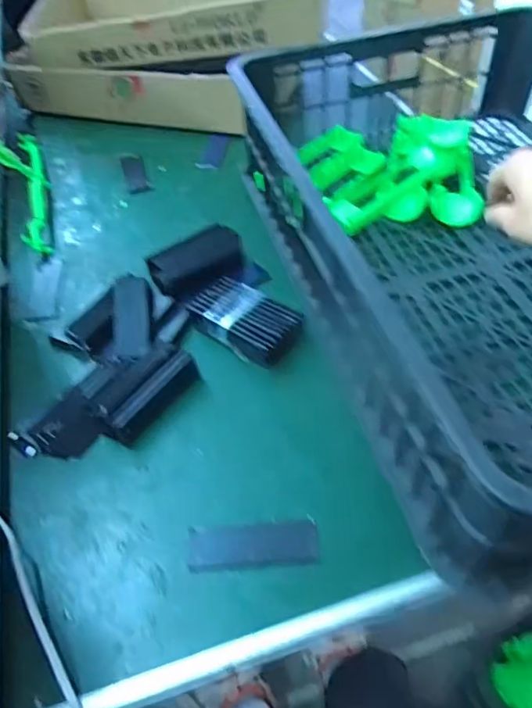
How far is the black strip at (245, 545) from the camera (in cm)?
39.8
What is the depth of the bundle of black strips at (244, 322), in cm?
52.1
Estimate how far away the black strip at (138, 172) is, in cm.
73.8
